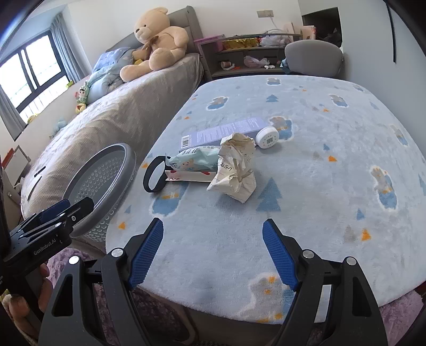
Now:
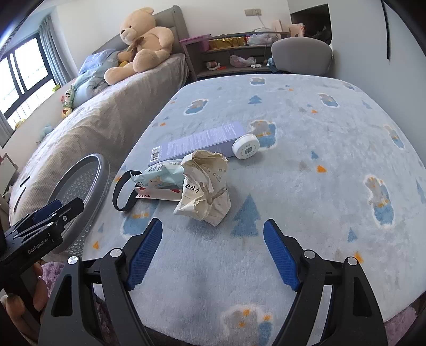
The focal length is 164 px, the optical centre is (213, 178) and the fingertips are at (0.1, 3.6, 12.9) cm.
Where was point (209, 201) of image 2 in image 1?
[239, 180]
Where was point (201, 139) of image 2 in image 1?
[228, 130]
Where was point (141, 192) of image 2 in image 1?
[171, 175]
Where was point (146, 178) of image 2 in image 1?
[181, 160]
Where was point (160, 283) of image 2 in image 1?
[190, 256]
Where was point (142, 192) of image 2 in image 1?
[172, 175]
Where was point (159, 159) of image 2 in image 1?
[189, 145]
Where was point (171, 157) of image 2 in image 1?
[201, 144]
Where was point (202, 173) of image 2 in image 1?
[237, 152]
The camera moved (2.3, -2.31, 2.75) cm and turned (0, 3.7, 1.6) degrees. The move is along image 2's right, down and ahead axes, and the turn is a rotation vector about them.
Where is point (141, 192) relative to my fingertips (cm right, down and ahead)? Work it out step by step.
Same point in image 1: (171, 175)
Lens distortion: too large to triangulate
Depth by eye ≈ 22.8 cm
Right of the camera ≈ -10.8 cm
Down from the camera ≈ 2.2 cm
Offset = (right, down, depth) - fingertips = (-10.8, 2.2, 22.8) - (0.1, 3.6, 12.9) = (-10.9, -1.4, 9.9) cm
Would closing now pinch that exact spot? no
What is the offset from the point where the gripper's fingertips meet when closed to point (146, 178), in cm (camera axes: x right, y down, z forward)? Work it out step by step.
Same point in image 1: (181, 160)
Lens distortion: too large to triangulate
Depth by eye ≈ 18.7 cm
Right of the camera ≈ -8.1 cm
Down from the camera ≈ 0.1 cm
Offset = (right, down, depth) - fingertips = (-8.1, 0.1, 18.7) - (0.1, 3.6, 12.9) = (-8.2, -3.5, 5.8) cm
Would closing now pinch that exact spot? no
